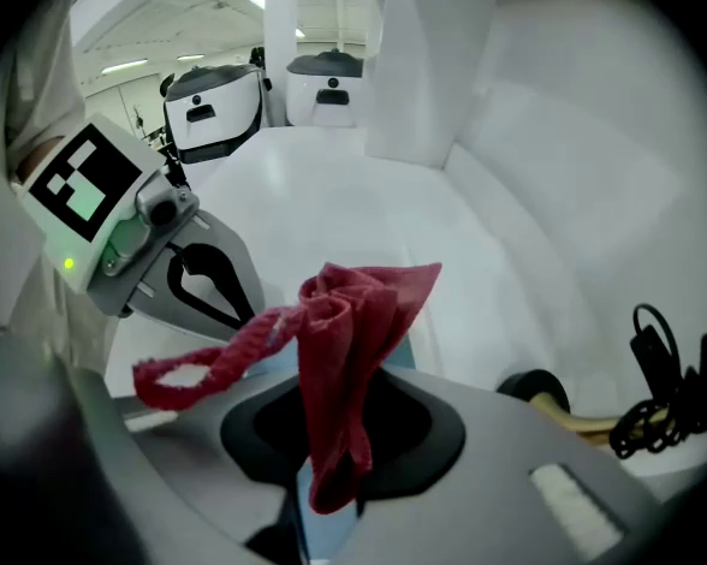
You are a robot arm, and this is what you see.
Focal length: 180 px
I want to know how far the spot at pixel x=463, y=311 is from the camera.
7.4 inches.
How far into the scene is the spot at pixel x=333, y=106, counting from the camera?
25.3 inches.
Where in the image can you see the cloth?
x=345, y=329
